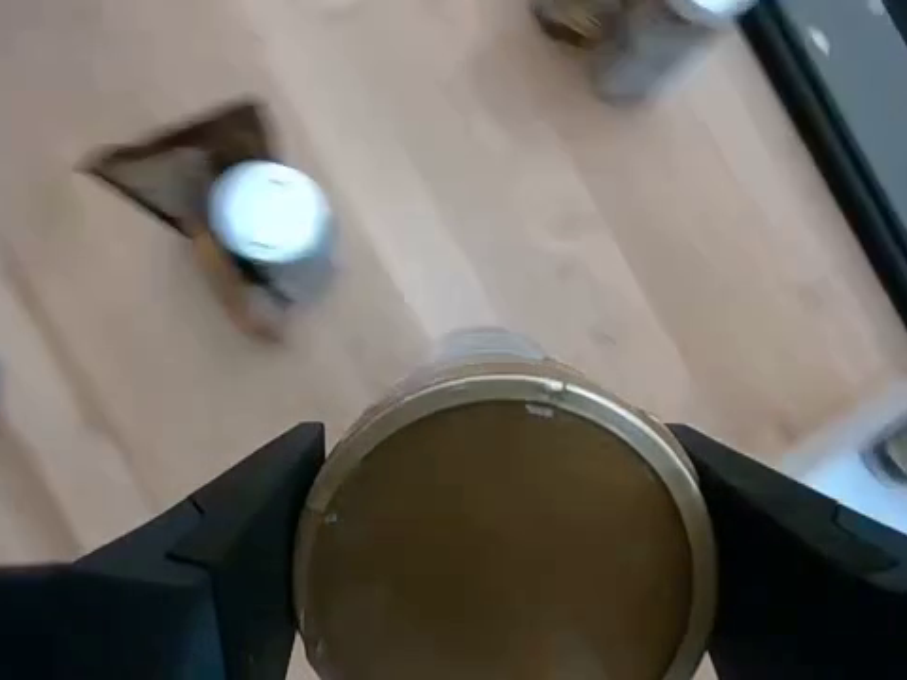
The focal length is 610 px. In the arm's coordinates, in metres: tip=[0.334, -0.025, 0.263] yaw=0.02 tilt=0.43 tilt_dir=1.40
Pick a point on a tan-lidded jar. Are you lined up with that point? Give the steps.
Tan-lidded jar: at (503, 510)
Spot straight below the gripper: (497, 447)
Offset right in the image ≈ -0.005 m
Offset up in the image ≈ -0.005 m
Image right, in the arm's axes = (cos(yaw), sin(yaw)) = (cos(0.02), sin(0.02)) = (1.000, 0.020)
Image up, in the arm's axes = (-sin(yaw), cos(yaw)) = (-0.020, 1.000)
Move = offset right · image right + offset up · image up = -0.005 · (1.000, 0.020) + (-0.005) · (-0.020, 1.000) = (-0.005, -0.005) m
New position = tip + move = (0.334, -0.025) + (-0.005, -0.005) = (0.329, -0.030) m
Distance to move = √((-0.005)² + (-0.005)²) = 0.007 m
Lined up (within 0.02 m)? 0.007 < 0.02, so yes
